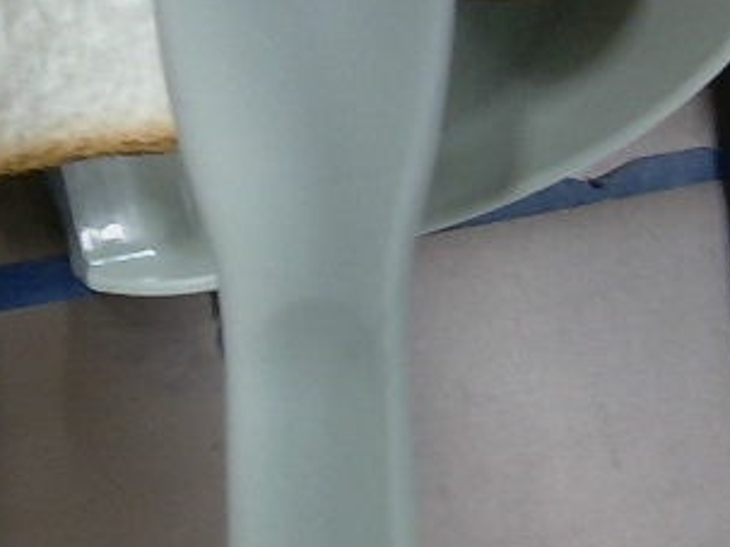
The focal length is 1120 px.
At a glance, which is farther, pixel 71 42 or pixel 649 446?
pixel 649 446

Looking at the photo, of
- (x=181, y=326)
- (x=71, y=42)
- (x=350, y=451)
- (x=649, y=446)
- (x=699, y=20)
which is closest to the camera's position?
(x=350, y=451)

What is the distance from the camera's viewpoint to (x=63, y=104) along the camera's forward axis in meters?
0.210

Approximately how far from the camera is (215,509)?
0.265m

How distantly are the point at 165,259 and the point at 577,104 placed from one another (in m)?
0.092

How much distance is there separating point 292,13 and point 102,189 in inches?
4.57

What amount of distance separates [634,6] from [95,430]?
0.149 m

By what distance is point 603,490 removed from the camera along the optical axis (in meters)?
0.321

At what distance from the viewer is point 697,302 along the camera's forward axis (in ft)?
1.099

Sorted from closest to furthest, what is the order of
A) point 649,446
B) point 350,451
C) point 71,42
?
point 350,451 < point 71,42 < point 649,446

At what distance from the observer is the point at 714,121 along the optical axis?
336mm

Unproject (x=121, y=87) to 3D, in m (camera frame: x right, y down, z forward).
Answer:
(-0.046, -0.035, 0.211)

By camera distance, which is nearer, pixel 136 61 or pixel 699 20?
pixel 136 61

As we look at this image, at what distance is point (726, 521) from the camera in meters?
0.343

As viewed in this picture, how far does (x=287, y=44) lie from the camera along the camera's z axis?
5.21 inches

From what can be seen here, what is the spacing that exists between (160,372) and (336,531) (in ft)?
0.448

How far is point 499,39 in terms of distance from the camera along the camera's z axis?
25.9 cm

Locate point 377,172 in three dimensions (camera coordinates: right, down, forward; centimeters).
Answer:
(0.1, -1.2, 13.2)

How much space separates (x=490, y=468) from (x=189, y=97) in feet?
0.628

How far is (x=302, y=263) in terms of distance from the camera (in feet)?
0.432

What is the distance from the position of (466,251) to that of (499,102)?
0.057m

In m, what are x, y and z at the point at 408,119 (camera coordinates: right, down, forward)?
(0.005, -0.018, 0.133)

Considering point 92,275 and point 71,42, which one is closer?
point 71,42
